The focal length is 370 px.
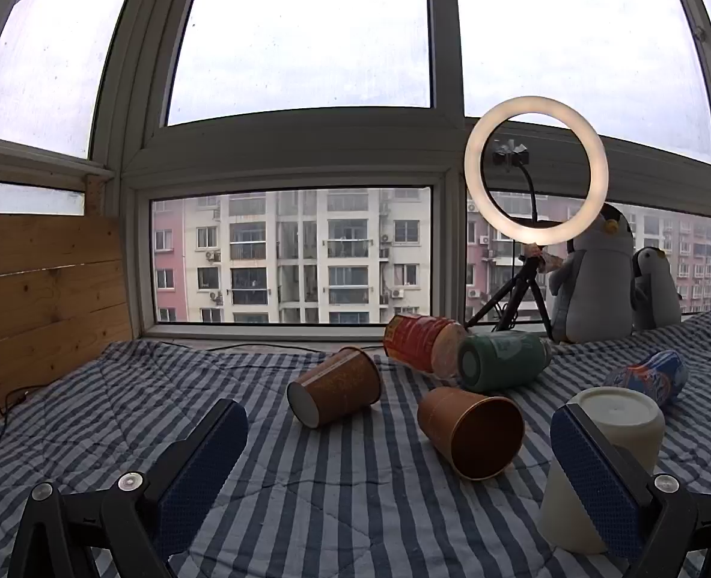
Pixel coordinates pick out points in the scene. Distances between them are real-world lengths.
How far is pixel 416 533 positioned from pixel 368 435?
0.150m

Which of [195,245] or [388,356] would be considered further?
[195,245]

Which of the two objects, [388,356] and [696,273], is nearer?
[388,356]

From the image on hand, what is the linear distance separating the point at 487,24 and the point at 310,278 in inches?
28.65

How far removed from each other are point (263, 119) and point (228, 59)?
21.0 centimetres

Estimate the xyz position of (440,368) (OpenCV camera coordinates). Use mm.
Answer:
(113, 107, 482)

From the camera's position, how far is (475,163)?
61.1 cm

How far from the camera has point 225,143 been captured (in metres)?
0.685

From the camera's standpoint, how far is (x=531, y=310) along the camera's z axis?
72.4 cm

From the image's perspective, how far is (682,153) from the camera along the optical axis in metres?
0.678

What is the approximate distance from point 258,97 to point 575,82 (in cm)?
74.0

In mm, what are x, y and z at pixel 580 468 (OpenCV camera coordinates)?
(58, 48, 76)

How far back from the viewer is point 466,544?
192 millimetres

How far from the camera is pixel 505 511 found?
0.219 m

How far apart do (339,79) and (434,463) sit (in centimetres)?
71.2

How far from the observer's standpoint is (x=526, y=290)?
0.614m

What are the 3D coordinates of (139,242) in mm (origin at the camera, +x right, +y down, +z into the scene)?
(-502, -106, 745)

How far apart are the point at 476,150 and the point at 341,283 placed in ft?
1.262

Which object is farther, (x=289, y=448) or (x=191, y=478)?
(x=289, y=448)

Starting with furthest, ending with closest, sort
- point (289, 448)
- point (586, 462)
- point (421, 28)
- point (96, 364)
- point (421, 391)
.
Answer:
1. point (421, 28)
2. point (96, 364)
3. point (421, 391)
4. point (289, 448)
5. point (586, 462)

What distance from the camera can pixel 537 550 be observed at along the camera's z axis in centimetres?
17.2

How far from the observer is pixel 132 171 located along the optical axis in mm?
699

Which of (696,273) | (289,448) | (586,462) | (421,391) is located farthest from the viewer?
(696,273)
